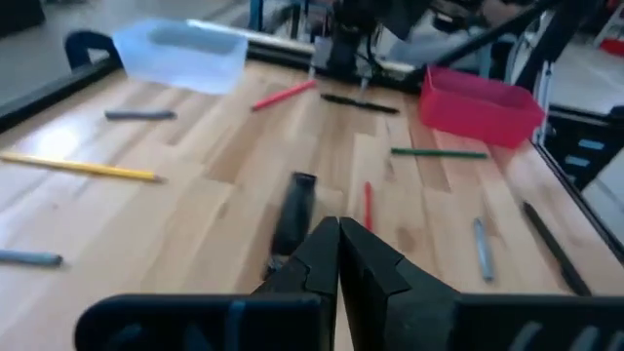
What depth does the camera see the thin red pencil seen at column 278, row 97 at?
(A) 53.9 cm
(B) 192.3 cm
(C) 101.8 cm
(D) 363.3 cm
A
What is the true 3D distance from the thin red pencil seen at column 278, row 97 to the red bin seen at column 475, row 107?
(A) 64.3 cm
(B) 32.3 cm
B
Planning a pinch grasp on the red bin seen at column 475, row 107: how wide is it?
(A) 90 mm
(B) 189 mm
B
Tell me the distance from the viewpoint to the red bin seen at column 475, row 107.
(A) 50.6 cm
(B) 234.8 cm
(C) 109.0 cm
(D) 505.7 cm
A
